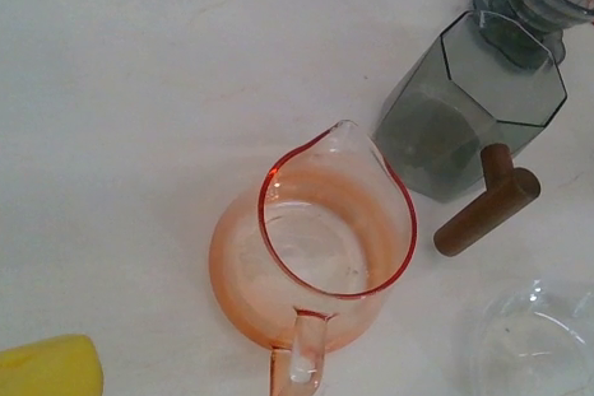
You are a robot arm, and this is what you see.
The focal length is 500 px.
end effector lateral offset to the brown wooden handle at column 511, row 186: 8 centimetres to the right
claw tip to the orange pitcher distance: 21 centimetres
the brown wooden handle at column 511, row 186 distance to camera: 25 centimetres
